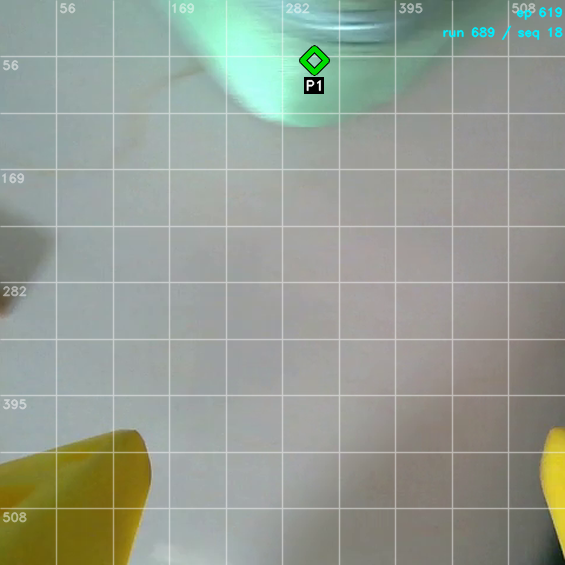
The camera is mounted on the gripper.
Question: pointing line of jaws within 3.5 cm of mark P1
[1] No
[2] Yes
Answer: [1]

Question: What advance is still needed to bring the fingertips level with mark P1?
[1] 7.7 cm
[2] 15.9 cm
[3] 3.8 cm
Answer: [1]

